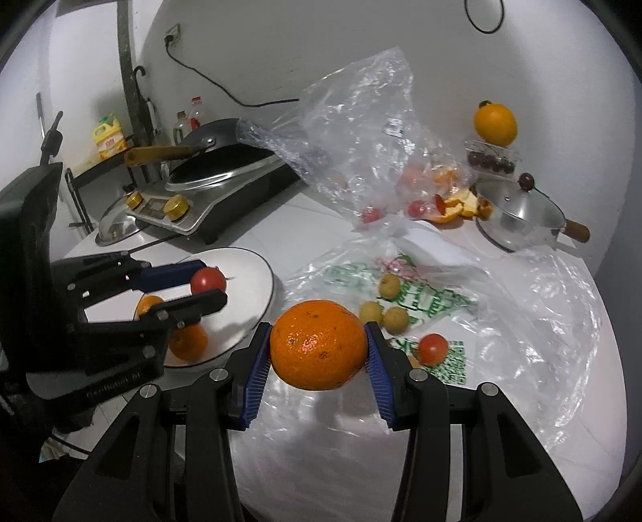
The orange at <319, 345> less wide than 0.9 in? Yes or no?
No
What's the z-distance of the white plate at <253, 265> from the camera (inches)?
Roughly 11.3 in
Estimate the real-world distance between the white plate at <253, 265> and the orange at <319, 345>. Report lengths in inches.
Roughly 8.3 in
